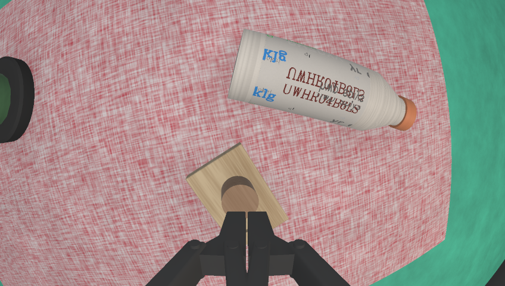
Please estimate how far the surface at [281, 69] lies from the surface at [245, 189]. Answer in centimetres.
8 cm
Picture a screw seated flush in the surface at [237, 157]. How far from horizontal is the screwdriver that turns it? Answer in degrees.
90 degrees
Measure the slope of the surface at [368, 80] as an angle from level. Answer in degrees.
22 degrees
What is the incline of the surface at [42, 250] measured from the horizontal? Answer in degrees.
0 degrees
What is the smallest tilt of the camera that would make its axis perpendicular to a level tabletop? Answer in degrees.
10 degrees
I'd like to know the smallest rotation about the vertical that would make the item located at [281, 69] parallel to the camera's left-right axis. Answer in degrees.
12 degrees
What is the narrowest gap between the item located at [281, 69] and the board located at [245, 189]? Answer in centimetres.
3 cm
